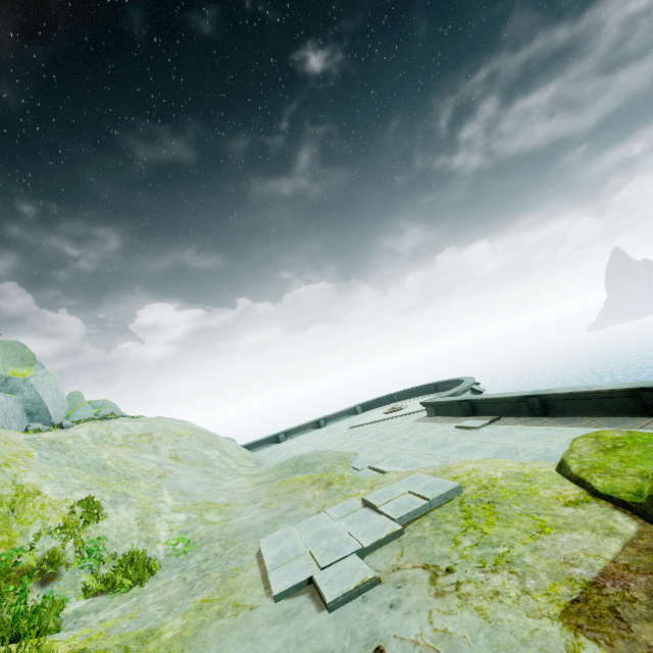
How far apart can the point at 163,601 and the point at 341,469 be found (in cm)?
706

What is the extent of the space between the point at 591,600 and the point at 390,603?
2.25m

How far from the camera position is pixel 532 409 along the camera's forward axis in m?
12.4

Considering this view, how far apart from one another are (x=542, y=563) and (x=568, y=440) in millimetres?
6620

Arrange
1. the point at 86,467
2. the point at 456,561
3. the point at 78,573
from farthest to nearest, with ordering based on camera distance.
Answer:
1. the point at 86,467
2. the point at 78,573
3. the point at 456,561

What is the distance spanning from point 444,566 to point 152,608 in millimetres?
5158

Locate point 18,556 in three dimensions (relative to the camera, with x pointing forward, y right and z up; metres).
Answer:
(6.99, -6.59, -4.93)

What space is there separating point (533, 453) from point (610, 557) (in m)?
5.83

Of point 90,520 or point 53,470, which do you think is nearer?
point 90,520

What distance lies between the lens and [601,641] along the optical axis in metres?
2.96

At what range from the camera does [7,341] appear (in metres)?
21.8

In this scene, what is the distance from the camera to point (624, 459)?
5.66 metres

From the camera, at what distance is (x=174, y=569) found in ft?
23.5

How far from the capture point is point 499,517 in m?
5.39

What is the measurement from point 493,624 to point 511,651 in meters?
0.35

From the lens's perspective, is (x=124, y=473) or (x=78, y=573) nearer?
(x=78, y=573)

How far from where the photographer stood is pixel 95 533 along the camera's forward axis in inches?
323

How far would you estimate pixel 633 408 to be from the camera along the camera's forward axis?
9508 millimetres

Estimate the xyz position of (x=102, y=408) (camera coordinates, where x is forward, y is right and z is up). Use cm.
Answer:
(2589, -1776, -651)

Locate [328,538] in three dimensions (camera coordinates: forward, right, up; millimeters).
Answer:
(6316, 30, -4096)

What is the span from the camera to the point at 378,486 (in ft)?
28.1

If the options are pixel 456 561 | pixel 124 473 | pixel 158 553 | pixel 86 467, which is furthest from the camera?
pixel 124 473

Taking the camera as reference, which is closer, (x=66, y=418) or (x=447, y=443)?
(x=447, y=443)
